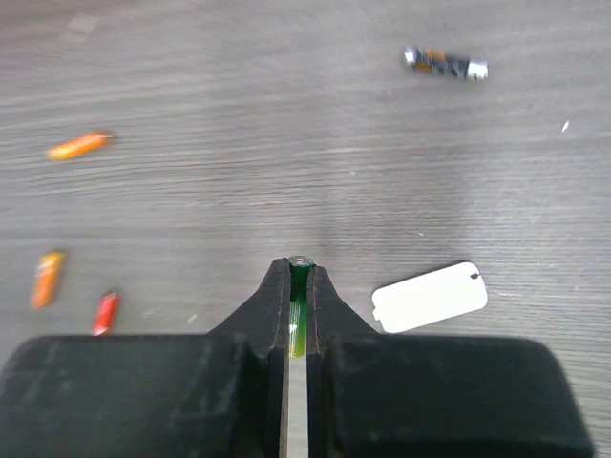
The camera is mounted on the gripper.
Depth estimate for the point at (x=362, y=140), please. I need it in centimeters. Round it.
22cm
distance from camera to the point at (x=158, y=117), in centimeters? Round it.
25cm
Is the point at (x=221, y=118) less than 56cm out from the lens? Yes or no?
Yes
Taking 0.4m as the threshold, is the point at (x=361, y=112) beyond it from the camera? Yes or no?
No
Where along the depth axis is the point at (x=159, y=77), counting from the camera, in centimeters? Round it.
24cm
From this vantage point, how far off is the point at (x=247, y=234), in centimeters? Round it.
24cm
